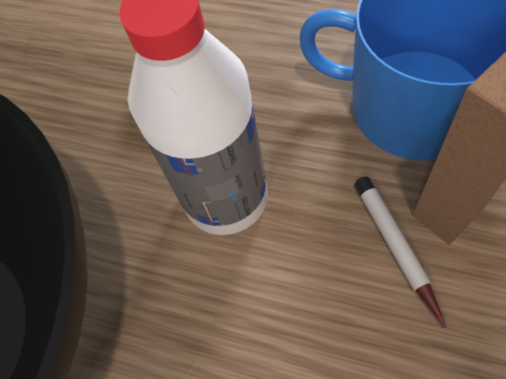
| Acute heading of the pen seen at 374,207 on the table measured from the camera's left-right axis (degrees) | 68 |
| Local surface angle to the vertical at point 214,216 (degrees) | 0 |
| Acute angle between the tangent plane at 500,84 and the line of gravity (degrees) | 90 |
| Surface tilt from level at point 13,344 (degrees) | 0 |
